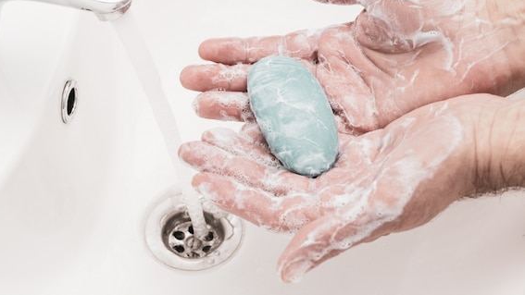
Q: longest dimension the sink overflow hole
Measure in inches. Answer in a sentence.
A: The estimate for the length of the sink overflow hole is 1.2 in.
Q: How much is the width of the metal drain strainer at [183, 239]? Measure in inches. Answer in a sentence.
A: The metal drain strainer at [183, 239] is roughly 2.8 in across.
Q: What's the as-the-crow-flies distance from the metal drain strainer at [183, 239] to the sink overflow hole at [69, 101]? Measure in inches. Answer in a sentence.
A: The 3D distance between the metal drain strainer at [183, 239] and the sink overflow hole at [69, 101] comes to 5.4 in.
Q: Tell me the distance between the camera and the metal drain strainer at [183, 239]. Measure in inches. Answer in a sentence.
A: The camera sees the metal drain strainer at [183, 239] at a depth of 29.9 in.
